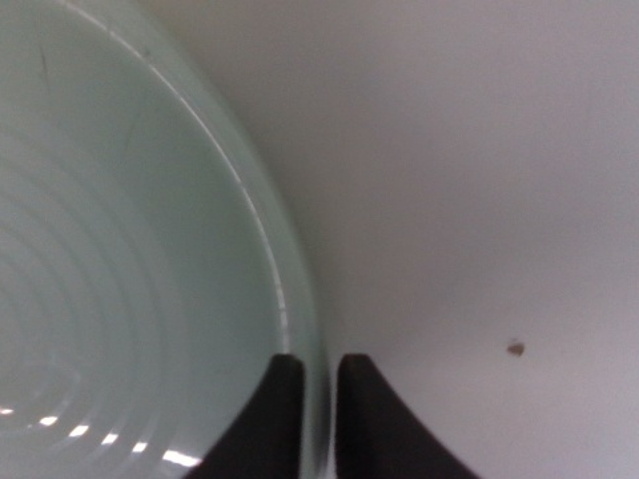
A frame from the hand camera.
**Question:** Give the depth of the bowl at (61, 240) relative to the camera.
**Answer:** ~13.9 cm.

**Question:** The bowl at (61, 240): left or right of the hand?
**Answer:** Left.

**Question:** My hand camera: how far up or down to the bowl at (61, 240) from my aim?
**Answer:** 2.2 cm up.

